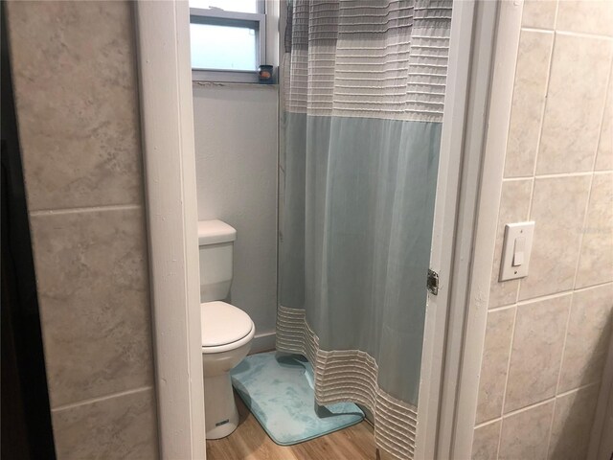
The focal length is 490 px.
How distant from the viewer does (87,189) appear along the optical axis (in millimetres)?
625

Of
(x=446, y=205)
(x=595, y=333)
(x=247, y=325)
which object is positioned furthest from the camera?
(x=247, y=325)

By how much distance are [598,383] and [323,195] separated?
1.24 meters

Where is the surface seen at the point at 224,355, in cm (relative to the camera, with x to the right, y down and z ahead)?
(-32, 49, 190)

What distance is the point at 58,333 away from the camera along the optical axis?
648 millimetres

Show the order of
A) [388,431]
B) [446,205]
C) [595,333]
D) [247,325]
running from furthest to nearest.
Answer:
[247,325] → [388,431] → [595,333] → [446,205]

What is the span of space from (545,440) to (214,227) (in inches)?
62.5

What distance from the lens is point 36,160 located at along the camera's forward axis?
23.3 inches

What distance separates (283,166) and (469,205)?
1633 millimetres

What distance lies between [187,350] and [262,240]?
1.86m

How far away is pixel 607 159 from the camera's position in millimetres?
999

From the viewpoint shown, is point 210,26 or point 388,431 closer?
point 388,431

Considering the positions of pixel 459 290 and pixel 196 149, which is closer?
pixel 459 290

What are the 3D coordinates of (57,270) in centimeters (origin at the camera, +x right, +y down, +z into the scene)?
(-32, 5, 63)

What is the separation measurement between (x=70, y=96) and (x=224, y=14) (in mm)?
1896

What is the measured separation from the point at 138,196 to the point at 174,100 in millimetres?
138

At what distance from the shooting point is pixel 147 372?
0.72 m

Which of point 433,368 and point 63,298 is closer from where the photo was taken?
point 63,298

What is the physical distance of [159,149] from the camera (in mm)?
643

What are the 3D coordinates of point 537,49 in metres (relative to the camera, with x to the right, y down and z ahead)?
(0.41, -0.32, 0.86)

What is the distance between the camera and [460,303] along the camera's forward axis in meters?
0.95

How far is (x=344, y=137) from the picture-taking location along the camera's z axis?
187cm

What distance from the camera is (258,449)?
6.41ft
